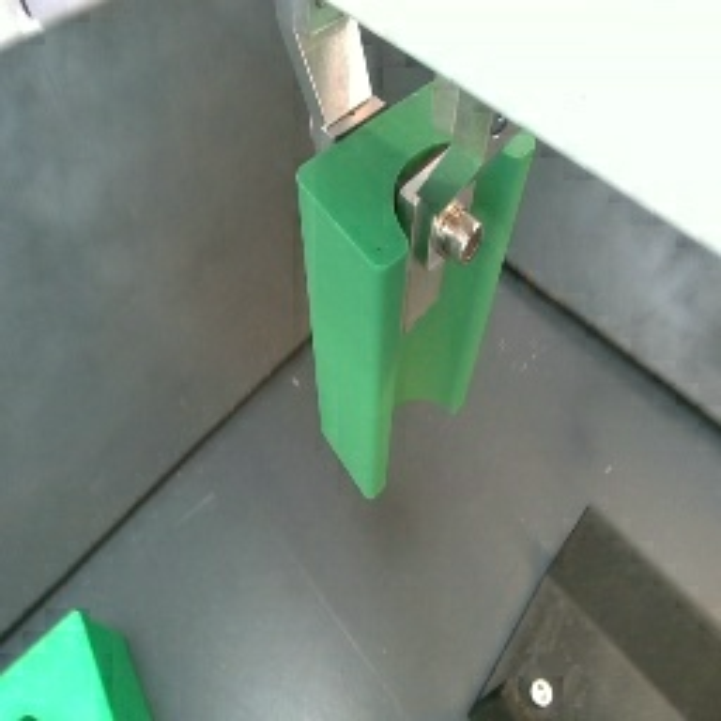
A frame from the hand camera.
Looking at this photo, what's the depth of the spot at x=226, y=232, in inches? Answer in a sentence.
The range from the camera to the spot at x=226, y=232 is 12.2 in.
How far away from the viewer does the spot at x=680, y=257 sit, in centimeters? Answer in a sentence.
The z-distance from the camera to the spot at x=680, y=257 is 30.7 cm.
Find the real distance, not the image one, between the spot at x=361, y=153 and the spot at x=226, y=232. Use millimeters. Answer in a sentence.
Measured in 3D, the distance from the spot at x=361, y=153 to the spot at x=226, y=232 is 203 mm.
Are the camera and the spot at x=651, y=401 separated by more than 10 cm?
yep
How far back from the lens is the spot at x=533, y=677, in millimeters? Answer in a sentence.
Along the camera's viewing axis, the spot at x=533, y=677 is 236 mm out.
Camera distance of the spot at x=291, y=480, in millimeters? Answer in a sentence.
In camera coordinates, the spot at x=291, y=480 has a depth of 301 mm.
